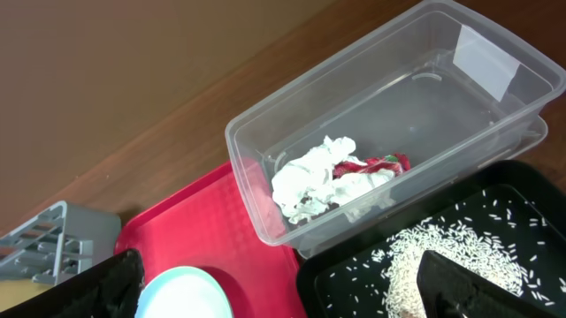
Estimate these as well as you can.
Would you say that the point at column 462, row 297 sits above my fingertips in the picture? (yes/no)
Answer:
No.
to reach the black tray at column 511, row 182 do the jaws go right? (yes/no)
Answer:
Yes.
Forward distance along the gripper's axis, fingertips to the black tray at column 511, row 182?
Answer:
That'd be 19.8 centimetres.
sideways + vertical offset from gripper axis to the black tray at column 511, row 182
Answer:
It's 24.8 centimetres right and 8.0 centimetres down.
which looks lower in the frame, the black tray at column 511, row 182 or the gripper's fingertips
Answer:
The gripper's fingertips are lower in the frame.
